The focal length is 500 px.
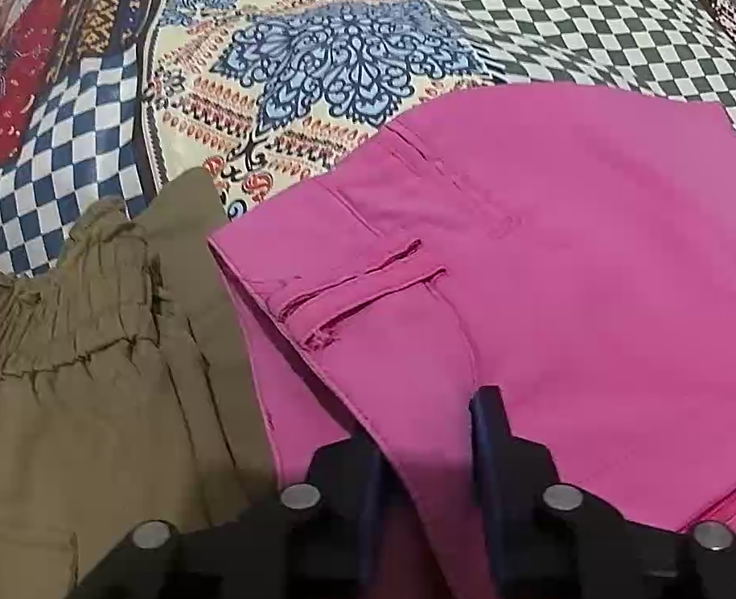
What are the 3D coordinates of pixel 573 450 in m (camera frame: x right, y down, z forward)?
(0.053, 0.040, 0.117)

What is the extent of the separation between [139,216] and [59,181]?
7.5cm

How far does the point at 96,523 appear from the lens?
0.122 m

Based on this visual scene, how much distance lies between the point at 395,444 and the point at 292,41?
0.664ft

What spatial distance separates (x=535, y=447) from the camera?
9.3 centimetres

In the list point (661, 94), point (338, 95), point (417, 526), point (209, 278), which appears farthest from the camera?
point (661, 94)

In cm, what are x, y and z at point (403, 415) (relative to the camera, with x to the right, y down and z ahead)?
(0.8, 2.7, 11.5)

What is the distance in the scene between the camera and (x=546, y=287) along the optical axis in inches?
5.63

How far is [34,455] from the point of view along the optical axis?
0.139 meters

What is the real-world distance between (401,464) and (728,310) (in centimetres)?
12.9

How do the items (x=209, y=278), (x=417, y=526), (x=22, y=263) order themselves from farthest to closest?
1. (x=22, y=263)
2. (x=209, y=278)
3. (x=417, y=526)

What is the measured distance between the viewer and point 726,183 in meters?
0.191

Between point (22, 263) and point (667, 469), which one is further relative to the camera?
point (22, 263)

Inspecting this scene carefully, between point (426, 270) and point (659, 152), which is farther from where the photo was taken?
point (659, 152)

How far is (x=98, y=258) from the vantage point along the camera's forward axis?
0.168 metres

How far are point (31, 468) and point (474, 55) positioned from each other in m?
0.253

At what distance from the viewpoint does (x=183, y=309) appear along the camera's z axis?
0.565 ft

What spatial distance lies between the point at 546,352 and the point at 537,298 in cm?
1.8

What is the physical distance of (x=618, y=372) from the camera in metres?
0.129

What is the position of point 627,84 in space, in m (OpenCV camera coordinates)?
(0.154, -0.130, 0.248)

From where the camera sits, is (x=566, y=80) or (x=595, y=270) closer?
(x=595, y=270)

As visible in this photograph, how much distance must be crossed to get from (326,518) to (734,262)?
17.7 cm

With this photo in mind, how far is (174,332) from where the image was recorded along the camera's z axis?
0.526ft
